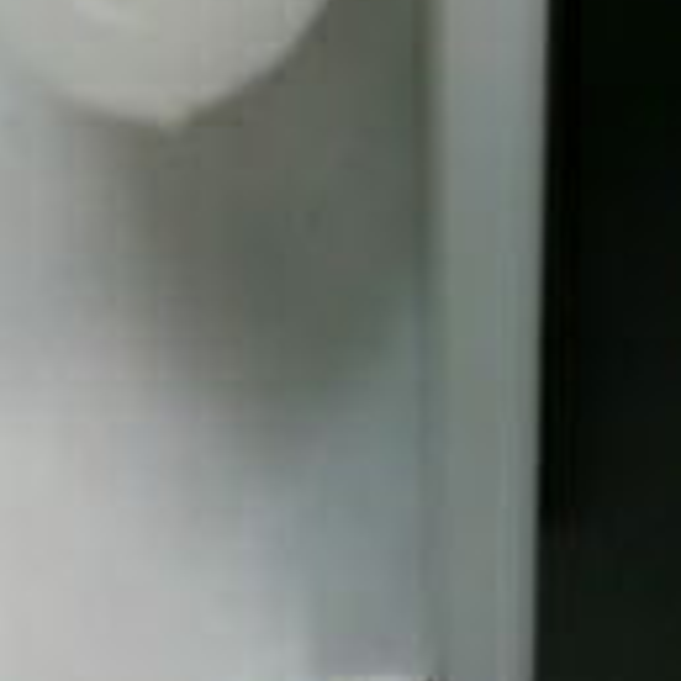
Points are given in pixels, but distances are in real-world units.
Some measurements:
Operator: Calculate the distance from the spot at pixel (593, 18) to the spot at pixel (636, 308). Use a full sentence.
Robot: From the spot at pixel (593, 18) to the spot at pixel (636, 308) it is 2.6 cm.
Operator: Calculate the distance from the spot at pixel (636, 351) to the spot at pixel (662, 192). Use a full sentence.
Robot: From the spot at pixel (636, 351) to the spot at pixel (662, 192) it is 1.4 cm.
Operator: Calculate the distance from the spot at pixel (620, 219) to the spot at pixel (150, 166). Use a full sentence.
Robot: From the spot at pixel (620, 219) to the spot at pixel (150, 166) it is 6.6 cm.
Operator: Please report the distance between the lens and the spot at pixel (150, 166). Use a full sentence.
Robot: In this image, the depth of the spot at pixel (150, 166) is roughly 11.6 cm.
